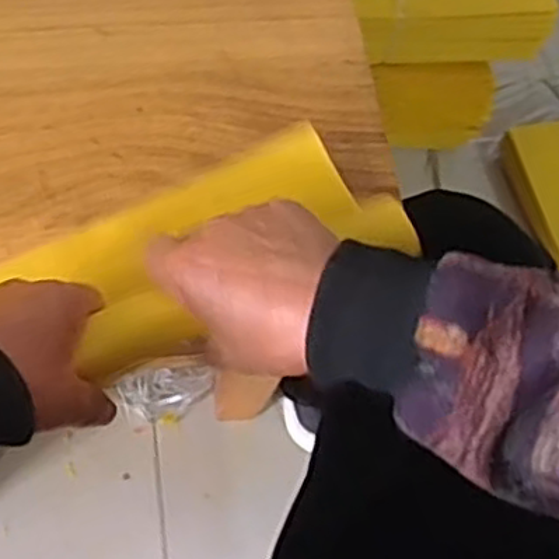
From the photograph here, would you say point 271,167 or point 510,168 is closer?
point 271,167

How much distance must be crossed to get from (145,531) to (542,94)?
2.448ft

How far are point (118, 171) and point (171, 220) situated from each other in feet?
0.183

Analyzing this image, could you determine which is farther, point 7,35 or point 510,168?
point 510,168

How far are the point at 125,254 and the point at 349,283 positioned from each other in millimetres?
157

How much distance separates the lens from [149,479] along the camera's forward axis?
87.6 cm

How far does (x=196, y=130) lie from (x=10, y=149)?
0.121m

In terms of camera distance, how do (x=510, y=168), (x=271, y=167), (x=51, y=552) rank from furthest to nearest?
(x=510, y=168)
(x=51, y=552)
(x=271, y=167)

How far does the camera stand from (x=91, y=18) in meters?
0.532

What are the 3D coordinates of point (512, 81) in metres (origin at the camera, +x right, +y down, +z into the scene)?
(0.315, -0.274, 1.141)

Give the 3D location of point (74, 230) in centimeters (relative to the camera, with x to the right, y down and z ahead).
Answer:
(-12.2, -2.9, 47.4)

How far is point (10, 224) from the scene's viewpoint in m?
0.471

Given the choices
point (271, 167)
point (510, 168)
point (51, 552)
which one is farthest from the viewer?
point (510, 168)

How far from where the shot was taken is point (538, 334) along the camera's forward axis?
1.101 ft

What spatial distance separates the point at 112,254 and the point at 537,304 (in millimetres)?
231

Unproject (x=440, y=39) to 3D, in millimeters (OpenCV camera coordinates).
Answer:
(167, -251, 851)

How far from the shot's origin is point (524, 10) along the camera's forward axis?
0.834 metres

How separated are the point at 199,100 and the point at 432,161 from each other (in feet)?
1.813

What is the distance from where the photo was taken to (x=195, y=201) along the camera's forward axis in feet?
1.570

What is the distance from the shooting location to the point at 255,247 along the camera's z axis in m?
0.381

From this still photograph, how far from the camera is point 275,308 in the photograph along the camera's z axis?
0.366 meters

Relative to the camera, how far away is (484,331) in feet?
1.088
